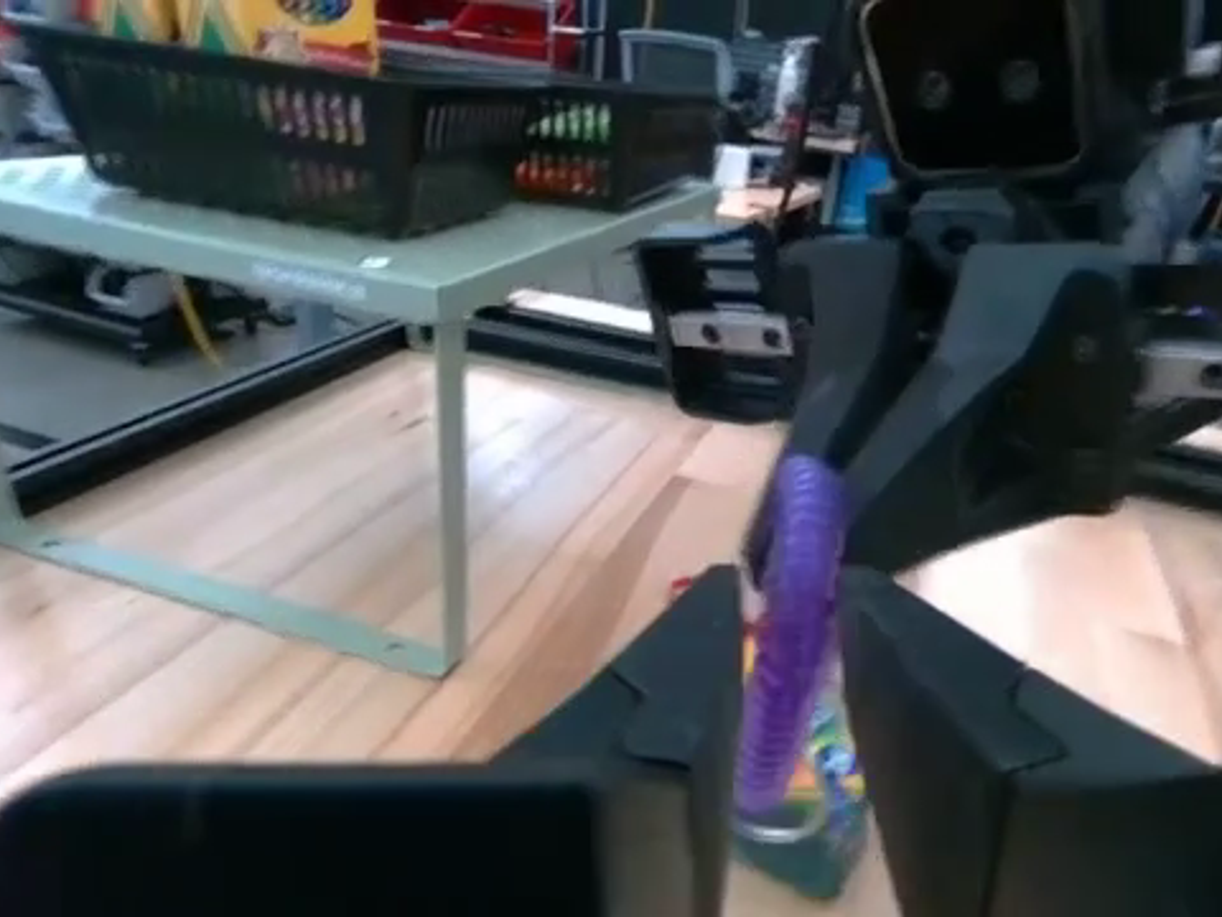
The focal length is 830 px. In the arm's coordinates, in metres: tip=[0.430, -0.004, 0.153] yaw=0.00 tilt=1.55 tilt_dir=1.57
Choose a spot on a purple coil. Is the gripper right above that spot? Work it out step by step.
Purple coil: pixel (805, 497)
Where the gripper would land: (784, 677)
Gap right in the picture ~ 0.003 m
Gap up in the picture ~ 0.024 m
Picture right, in the arm's axes = (cos(yaw), sin(yaw)) = (cos(0.00), sin(0.00)) = (1.000, 0.000)
Picture up, in the arm's axes = (-sin(yaw), cos(yaw)) = (0.000, 1.000)
Move = gap right * picture right + gap up * picture up = 0.003 * (1.000, 0.000) + 0.024 * (0.000, 1.000) = (0.003, 0.024) m
Target = tip + move = (0.430, -0.004) + (0.003, 0.024) = (0.433, 0.020) m
Length of the move = sqrt(0.003**2 + 0.024**2) = 0.024 m
Lined up (within 0.02 m)? 0.024 >= 0.02, so no
